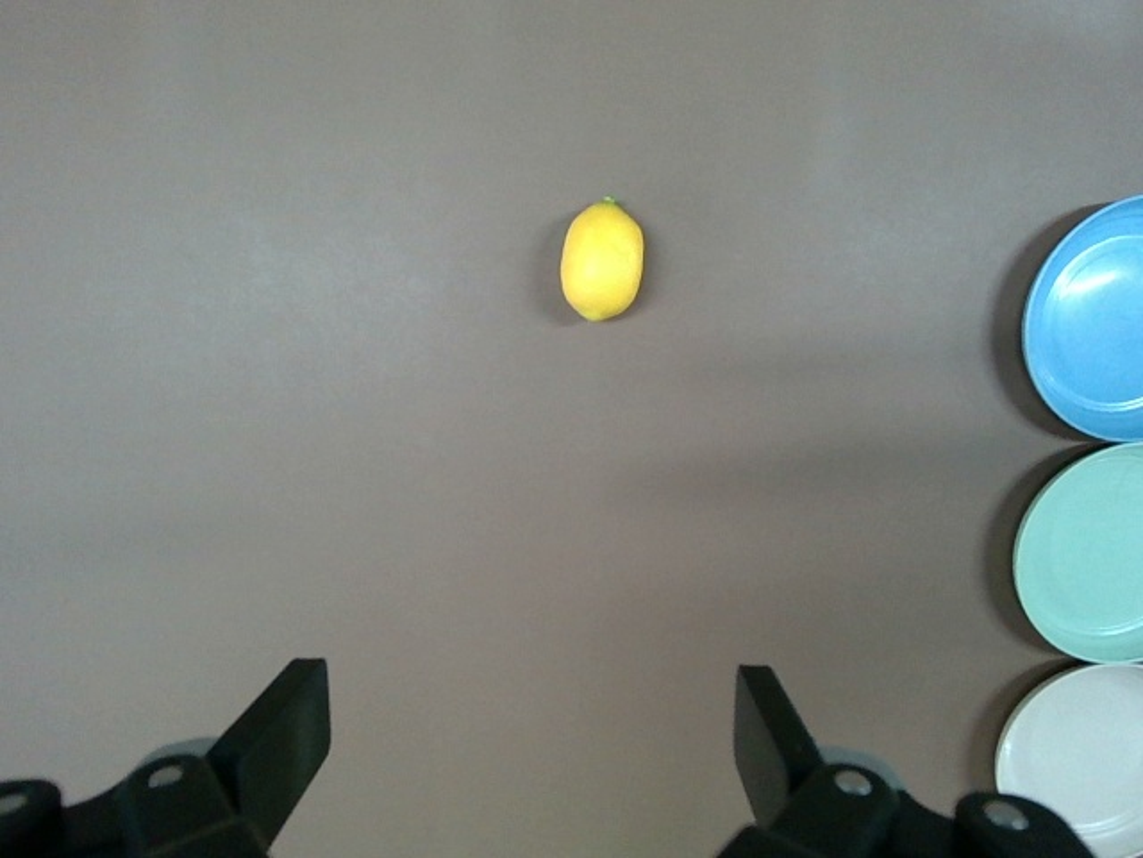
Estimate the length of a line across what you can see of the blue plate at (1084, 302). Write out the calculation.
True size ≈ 16.9 cm
Opposite edges: (1083, 222), (1083, 431)
Apparent size = 431 - 222 = 209 px
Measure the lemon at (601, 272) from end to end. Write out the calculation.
True size ≈ 8.8 cm
Opposite edges: (601, 201), (601, 319)
Apparent size = 319 - 201 = 118 px
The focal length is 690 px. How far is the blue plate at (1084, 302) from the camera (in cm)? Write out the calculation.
Depth = focal length × true size / apparent size = 690 × 16.9 / 209 = 55.8 cm
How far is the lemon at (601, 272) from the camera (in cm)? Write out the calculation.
Depth = focal length × true size / apparent size = 690 × 8.8 / 118 = 51.5 cm
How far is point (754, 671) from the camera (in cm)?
14.6
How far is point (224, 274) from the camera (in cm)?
55.1
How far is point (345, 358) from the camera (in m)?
0.564
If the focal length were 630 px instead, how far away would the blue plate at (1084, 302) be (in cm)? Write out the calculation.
Depth = focal length × true size / apparent size = 630 × 16.9 / 209 = 50.9 cm
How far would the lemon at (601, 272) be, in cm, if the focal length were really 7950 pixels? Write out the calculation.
Depth = focal length × true size / apparent size = 7950 × 8.8 / 118 = 592.9 cm
